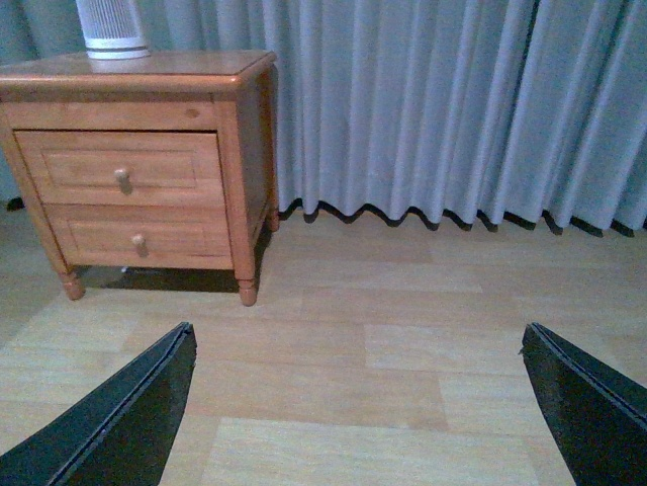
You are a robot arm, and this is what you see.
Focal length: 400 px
For this image, determine the depth of the spot at column 128, row 125. Give it in centimeters.
~70.9 centimetres

How far does the spot at column 459, row 326 lie from the point of view of this shot? Give it in centimeters.
~90.1 centimetres

Given the spot at column 469, row 316 and the spot at column 555, row 196, return the one farther from the camera.
The spot at column 555, row 196

Which of these two is further from the camera: the spot at column 280, row 127, the spot at column 62, row 342?
The spot at column 280, row 127

